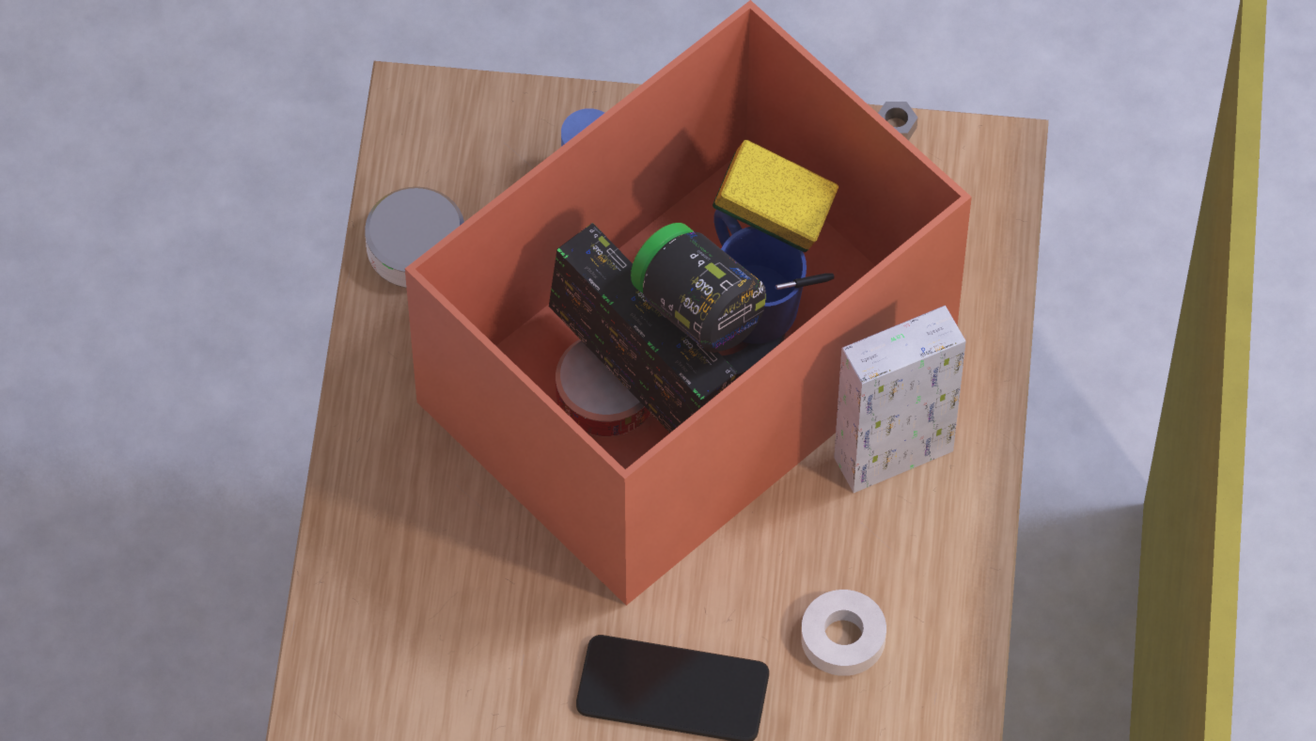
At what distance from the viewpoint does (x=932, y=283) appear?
12.774 feet

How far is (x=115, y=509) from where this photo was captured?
15.518 ft

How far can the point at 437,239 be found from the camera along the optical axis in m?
4.019

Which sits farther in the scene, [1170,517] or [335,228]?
[335,228]

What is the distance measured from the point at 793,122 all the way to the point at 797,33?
103.1 cm

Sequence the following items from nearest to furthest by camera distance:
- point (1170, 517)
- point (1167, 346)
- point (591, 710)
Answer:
point (591, 710), point (1170, 517), point (1167, 346)

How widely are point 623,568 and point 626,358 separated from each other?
18.4 centimetres

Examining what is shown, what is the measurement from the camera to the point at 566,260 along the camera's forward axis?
12.725 feet

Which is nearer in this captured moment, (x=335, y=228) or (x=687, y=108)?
(x=687, y=108)

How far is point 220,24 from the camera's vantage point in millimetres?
5014

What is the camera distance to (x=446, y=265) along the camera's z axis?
3.827 metres

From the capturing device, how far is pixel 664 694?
3839mm

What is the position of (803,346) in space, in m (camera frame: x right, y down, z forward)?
(0.116, -0.019, 3.779)

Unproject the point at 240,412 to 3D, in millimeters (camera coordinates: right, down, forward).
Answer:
(-422, 42, 4784)

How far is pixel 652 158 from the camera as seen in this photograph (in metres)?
3.976

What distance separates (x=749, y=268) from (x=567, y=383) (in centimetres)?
18.8

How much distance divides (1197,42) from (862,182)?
113.6 cm
